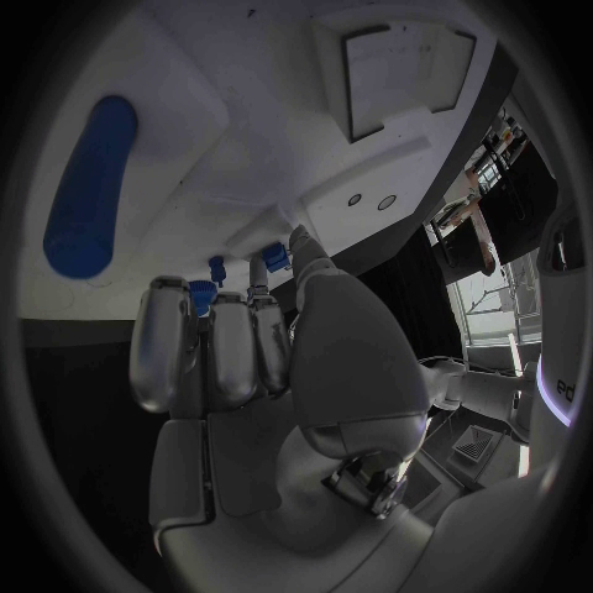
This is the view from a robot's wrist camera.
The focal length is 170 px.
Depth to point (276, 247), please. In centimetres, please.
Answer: ~14.4cm
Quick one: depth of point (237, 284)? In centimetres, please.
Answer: ~21.2cm
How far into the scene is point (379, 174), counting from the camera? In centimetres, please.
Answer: ~10.5cm
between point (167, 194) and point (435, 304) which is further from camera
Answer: point (435, 304)
